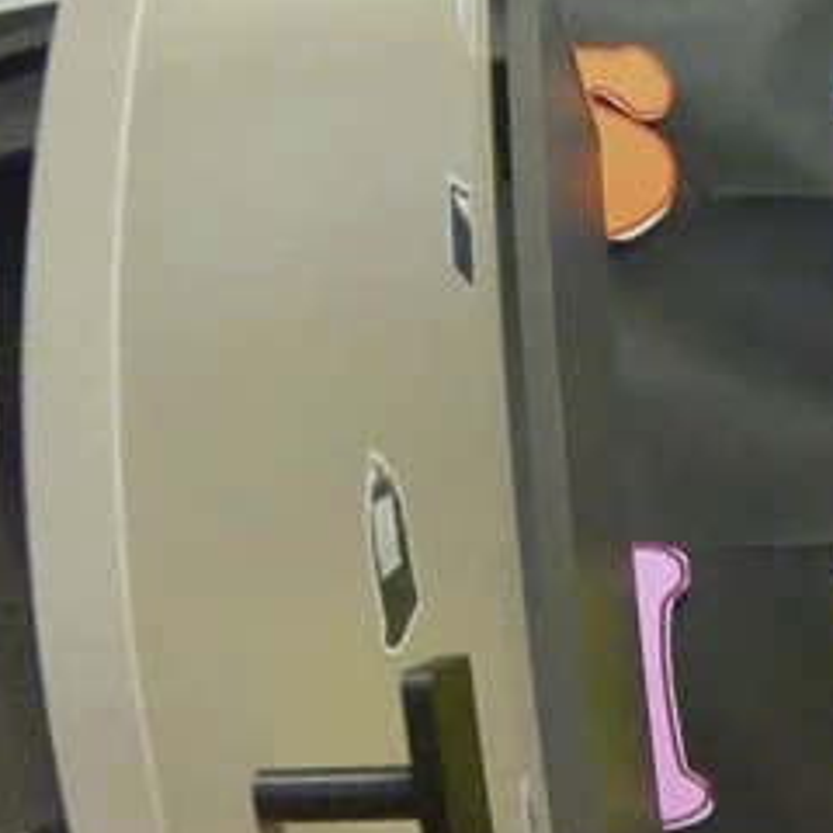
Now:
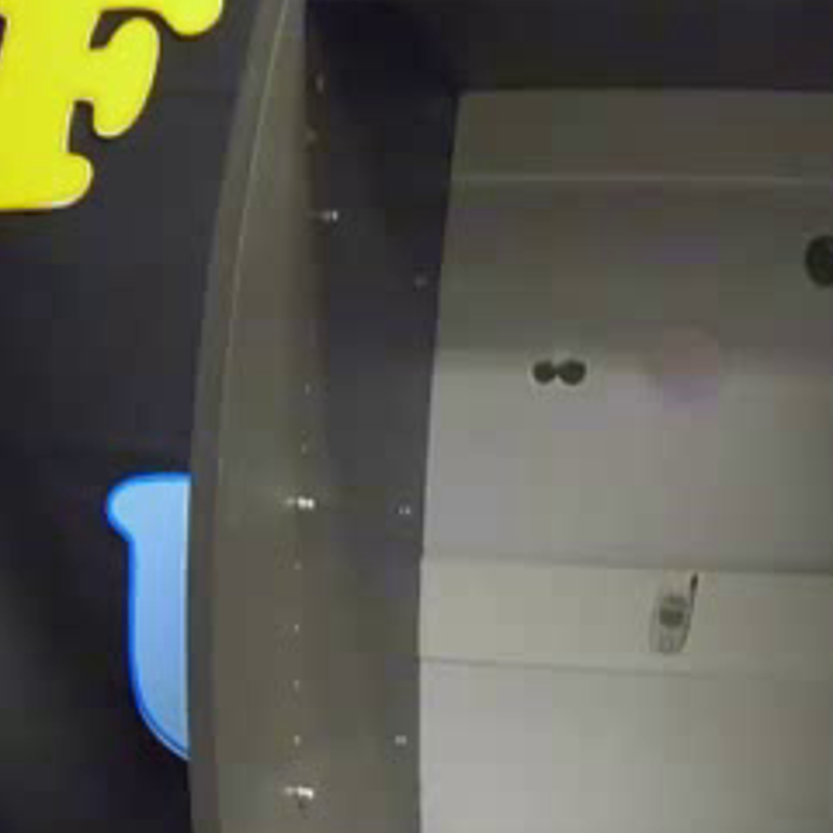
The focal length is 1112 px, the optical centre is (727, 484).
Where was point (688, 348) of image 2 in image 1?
hidden
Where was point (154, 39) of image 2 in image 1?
out of view
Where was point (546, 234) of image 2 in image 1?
hidden
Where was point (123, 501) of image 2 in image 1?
out of view
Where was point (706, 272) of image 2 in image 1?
hidden
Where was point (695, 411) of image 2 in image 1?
hidden
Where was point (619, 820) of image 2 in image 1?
out of view
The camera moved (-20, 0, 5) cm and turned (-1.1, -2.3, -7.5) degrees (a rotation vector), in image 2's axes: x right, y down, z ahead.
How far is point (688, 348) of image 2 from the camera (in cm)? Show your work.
Same point in image 1: hidden, so can't triangulate
Estimated depth ≈ 71.1 cm
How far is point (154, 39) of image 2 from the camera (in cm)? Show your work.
Same point in image 1: out of view, so can't triangulate
Estimated depth ≈ 83.2 cm
